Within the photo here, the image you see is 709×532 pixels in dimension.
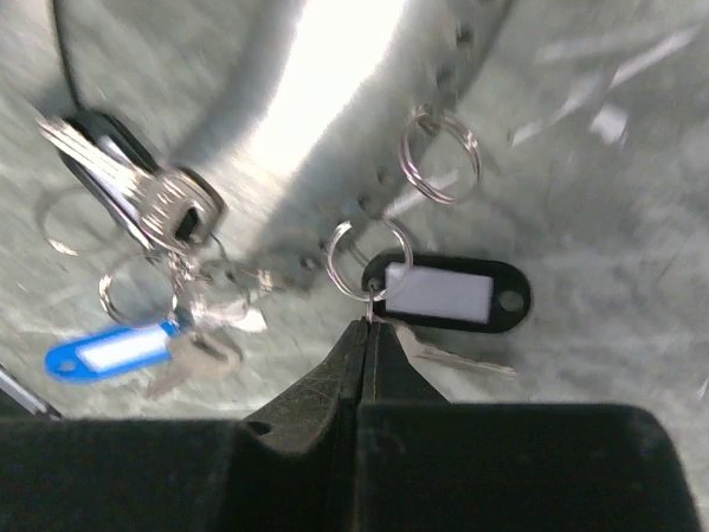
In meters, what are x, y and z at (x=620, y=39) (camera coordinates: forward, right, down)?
(0.103, 0.056, -0.048)

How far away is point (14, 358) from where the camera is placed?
23.1 cm

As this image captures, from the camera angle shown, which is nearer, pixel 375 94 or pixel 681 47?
pixel 681 47

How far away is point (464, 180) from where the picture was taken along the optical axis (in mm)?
130

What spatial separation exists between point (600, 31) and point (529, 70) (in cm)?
1.6

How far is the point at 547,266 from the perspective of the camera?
0.136 metres

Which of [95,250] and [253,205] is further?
[95,250]

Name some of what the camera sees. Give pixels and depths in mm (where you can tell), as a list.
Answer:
- small split ring [367, 260]
- black tag [448, 290]: 146 mm

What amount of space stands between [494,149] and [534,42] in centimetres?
2.6

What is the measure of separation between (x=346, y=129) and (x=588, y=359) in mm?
97

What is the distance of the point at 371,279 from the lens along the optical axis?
0.499ft

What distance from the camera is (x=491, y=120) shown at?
0.120 metres

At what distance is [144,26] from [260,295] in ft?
0.270

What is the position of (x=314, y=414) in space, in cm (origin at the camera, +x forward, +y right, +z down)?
(7.9, -0.6, 2.3)

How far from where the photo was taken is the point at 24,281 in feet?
0.658

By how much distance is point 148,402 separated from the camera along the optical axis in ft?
0.726

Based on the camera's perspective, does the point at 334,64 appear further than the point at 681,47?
Yes

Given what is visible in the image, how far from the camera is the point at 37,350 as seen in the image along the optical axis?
0.730 ft
